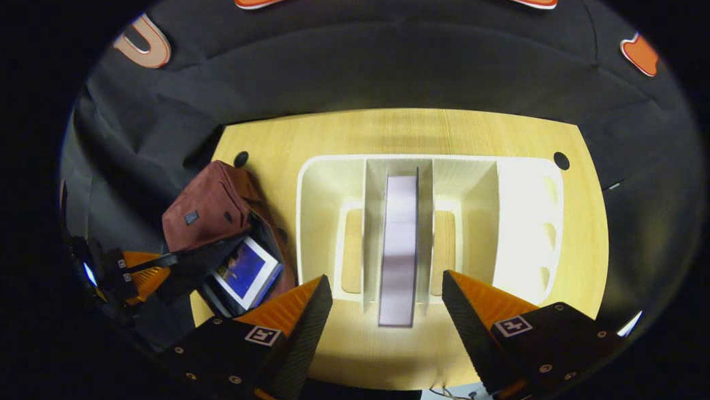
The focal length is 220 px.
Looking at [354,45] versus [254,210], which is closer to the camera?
[354,45]

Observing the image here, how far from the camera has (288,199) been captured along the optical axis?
48.0cm

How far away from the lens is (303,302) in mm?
111

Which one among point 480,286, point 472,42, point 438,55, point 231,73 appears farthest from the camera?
point 231,73

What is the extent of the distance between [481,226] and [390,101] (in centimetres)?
33.8

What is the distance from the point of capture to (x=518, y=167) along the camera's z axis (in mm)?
212

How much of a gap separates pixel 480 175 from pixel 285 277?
1.279 ft

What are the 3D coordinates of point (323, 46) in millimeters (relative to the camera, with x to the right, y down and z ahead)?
(-53, -249, 239)

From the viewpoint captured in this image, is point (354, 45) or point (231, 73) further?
point (231, 73)

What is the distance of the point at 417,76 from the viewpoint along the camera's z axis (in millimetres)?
301

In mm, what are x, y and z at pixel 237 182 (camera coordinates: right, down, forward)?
(-250, -39, 411)

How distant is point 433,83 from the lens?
317 mm

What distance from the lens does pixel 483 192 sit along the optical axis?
0.878ft

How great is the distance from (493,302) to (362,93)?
0.435 meters

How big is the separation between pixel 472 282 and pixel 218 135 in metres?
0.818

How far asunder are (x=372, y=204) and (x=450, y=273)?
6.73 inches

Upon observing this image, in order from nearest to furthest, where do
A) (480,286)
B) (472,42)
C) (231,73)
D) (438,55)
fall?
(480,286) < (472,42) < (438,55) < (231,73)

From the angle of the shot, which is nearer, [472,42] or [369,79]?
[472,42]

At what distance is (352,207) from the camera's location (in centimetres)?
41.8

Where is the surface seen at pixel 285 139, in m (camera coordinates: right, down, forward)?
(-0.188, -0.180, 0.541)

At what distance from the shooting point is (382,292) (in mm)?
161

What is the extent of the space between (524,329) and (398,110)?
540 millimetres

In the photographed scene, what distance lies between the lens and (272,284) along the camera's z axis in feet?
1.269
